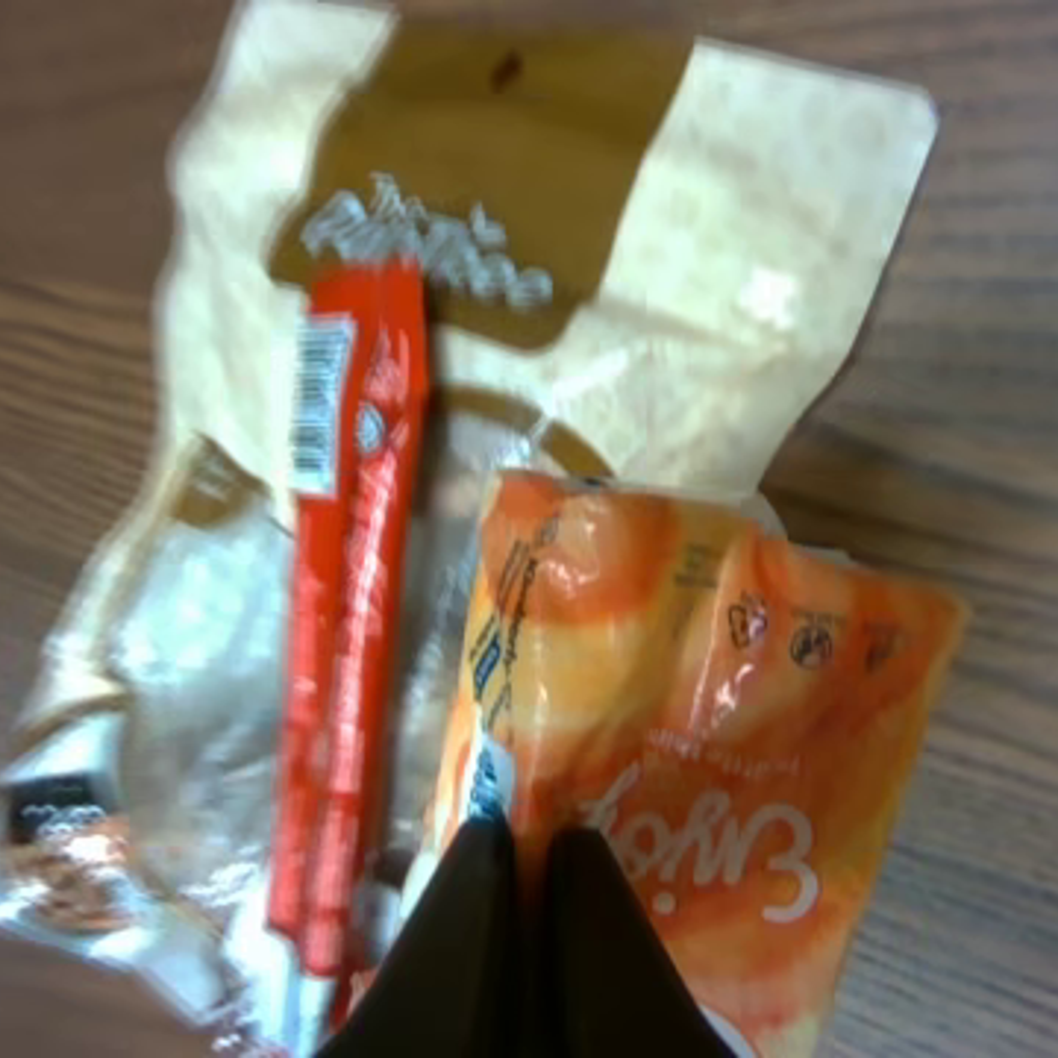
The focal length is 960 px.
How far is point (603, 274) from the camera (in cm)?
16.6
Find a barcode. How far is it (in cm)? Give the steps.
Pixel: (327, 336)
Edge pixels: (306, 493), (329, 315)
Apparent span = sqrt((329 - 306)**2 + (493 - 315)**2) = 179 px
Real span ~ 3.3 cm
Distance from the camera = focal length * real span / apparent span = 960 * 3.3 / 179 = 17.7 cm
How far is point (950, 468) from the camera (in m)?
0.16
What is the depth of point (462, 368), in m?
0.17
